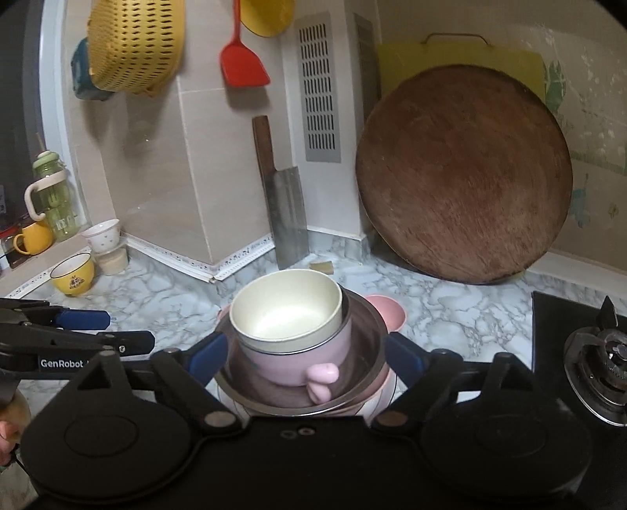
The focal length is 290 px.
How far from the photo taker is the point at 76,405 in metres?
0.048

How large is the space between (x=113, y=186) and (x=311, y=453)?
0.820 metres

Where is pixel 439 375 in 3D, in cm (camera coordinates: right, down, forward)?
(3.9, 3.2, 7.6)

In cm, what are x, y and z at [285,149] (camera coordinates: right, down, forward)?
(-4.4, -23.1, 54.3)

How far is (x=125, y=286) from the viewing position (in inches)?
23.23

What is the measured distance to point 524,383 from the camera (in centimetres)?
6.7

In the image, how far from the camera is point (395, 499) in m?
0.036

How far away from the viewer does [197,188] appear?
1.347ft

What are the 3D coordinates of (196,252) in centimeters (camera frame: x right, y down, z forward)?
(-19.4, -2.4, 48.6)

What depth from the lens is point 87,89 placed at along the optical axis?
1.281 feet

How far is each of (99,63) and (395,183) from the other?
519 millimetres

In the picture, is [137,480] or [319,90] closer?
[137,480]

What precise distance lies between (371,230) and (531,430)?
0.565 m

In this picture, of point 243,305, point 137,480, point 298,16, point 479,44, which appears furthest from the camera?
point 298,16

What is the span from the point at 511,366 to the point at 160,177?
0.534 metres

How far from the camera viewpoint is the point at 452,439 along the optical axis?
4.7cm

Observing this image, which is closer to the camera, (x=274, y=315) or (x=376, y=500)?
(x=376, y=500)

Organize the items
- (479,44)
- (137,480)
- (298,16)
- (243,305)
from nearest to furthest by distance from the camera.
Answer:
(137,480) < (243,305) < (479,44) < (298,16)

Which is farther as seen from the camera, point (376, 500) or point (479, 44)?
point (479, 44)

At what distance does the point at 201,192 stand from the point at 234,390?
298mm

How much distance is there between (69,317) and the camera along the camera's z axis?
0.638 ft

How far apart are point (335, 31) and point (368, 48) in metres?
0.082

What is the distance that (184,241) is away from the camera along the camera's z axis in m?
0.494
